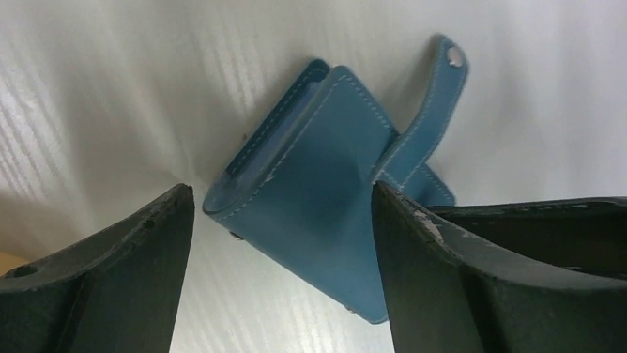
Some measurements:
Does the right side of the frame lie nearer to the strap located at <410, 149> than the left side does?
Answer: Yes
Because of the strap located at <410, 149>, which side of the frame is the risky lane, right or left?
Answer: Right
